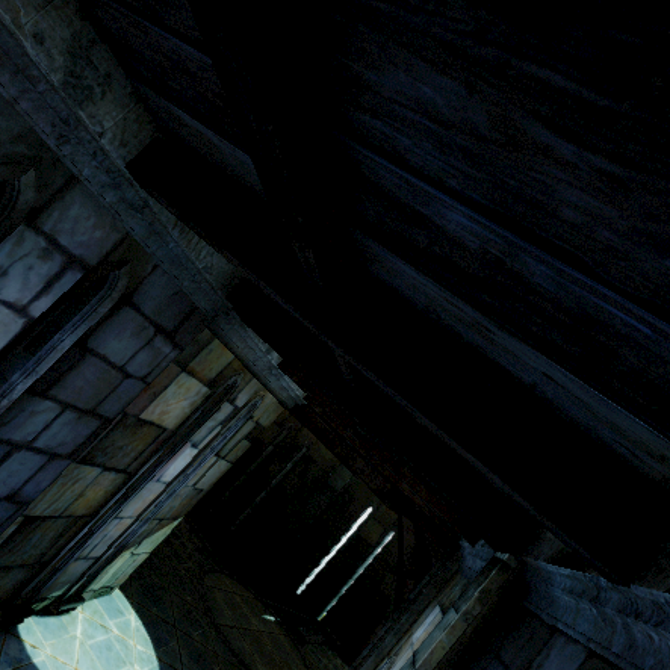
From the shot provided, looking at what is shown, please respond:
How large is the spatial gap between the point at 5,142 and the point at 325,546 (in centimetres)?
1462

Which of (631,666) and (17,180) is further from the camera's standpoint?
(17,180)

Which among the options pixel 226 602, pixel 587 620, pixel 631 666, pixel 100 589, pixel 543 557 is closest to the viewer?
pixel 631 666

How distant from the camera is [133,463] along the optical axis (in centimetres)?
507

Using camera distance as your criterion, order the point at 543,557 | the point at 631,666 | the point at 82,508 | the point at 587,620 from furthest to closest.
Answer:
the point at 82,508
the point at 543,557
the point at 587,620
the point at 631,666

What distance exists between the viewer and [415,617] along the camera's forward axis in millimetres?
6082

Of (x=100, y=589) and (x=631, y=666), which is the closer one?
(x=631, y=666)

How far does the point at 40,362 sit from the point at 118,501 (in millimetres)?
2842

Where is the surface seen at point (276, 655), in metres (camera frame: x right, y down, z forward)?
(-1.28, 6.71, 10.07)

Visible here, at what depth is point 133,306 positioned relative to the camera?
355 centimetres

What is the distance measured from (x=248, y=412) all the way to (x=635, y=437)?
554 cm

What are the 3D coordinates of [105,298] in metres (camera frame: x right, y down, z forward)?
(-1.63, -0.26, 3.26)

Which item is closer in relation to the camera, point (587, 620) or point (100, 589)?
point (587, 620)

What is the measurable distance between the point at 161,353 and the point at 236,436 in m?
3.00

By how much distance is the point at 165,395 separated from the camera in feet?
15.5

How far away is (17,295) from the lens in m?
2.70

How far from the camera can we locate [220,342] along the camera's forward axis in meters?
4.90

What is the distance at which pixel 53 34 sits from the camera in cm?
193

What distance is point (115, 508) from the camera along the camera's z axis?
17.6 ft

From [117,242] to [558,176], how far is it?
282cm

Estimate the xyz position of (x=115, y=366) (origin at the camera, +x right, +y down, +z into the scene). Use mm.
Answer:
(-1807, 259, 3802)

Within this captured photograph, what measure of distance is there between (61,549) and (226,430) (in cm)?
235

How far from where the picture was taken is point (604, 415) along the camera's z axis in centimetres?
155
